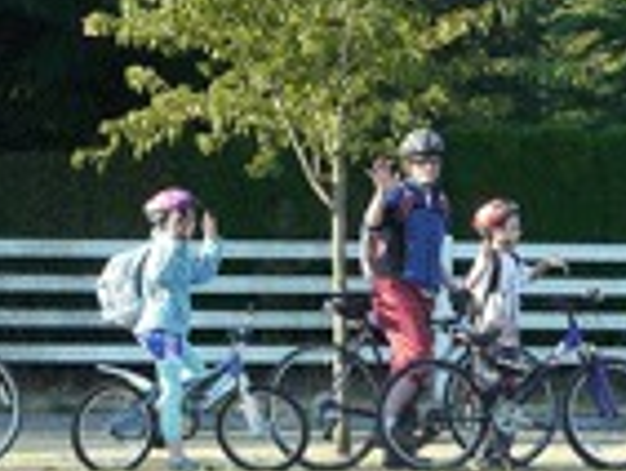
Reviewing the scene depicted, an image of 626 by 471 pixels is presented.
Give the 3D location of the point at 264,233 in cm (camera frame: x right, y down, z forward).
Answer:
(-40, -2, 3276)

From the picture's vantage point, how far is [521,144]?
33263 mm

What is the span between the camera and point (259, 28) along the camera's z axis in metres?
23.6

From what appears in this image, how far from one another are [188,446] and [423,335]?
1.81 m

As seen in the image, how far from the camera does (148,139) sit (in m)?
25.5

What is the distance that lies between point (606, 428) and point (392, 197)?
1.71 m

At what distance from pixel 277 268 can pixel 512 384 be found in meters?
11.1

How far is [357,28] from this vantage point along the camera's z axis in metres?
23.4

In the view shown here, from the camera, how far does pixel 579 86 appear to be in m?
52.4

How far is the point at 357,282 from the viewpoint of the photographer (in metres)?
29.9

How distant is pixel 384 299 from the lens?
70.5 feet

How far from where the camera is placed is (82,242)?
97.6 ft

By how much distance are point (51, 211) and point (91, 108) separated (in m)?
3.62

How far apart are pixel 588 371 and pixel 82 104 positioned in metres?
15.0

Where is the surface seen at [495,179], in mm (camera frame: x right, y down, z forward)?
(1482, -455, 33189)

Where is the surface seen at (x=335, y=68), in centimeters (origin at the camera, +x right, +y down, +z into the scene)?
(13, -98, 2369)

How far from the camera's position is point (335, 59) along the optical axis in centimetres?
2369
